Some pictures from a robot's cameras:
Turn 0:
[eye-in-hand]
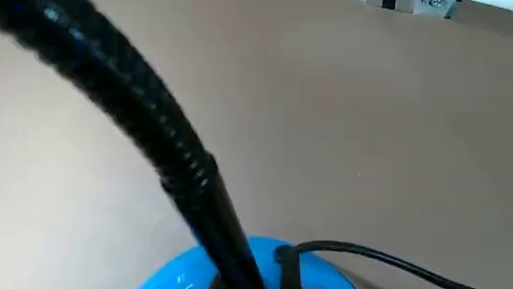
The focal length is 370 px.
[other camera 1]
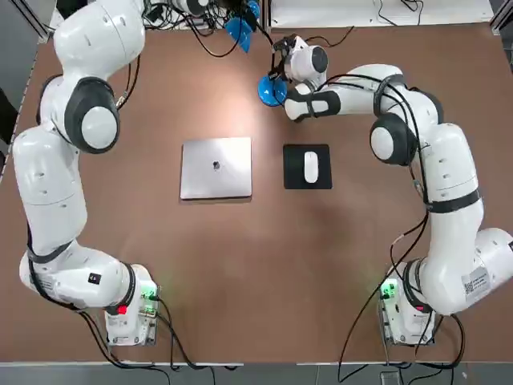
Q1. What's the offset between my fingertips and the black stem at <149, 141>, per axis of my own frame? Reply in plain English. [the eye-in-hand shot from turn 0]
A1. Estimate: 1.3 cm to the left, 6.5 cm up and 8.7 cm back.

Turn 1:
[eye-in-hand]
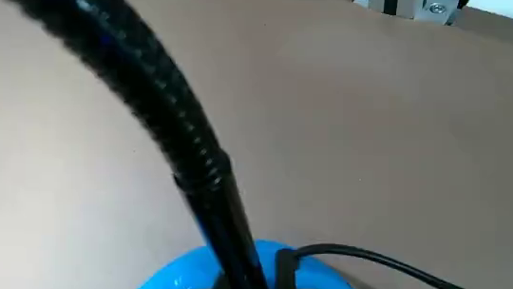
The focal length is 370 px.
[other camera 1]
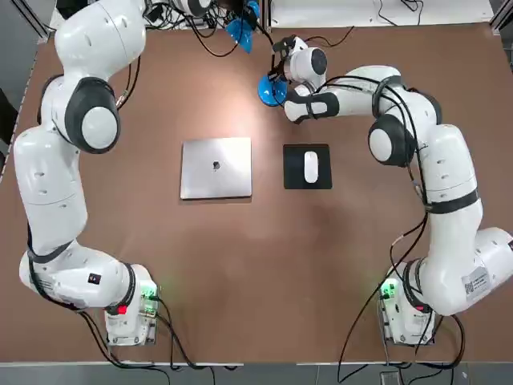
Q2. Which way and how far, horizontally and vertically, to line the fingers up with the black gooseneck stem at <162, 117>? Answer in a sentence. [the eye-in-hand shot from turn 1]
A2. Move 0.9 cm to the left and 6.9 cm up to align with the black gooseneck stem at <162, 117>.

